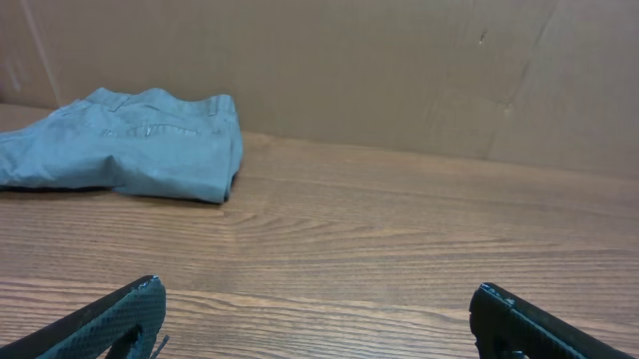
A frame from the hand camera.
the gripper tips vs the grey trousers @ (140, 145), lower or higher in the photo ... lower
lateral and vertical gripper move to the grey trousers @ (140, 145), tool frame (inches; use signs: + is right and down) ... (-9, 3)
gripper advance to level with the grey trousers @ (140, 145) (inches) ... 13
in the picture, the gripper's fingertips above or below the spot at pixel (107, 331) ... above
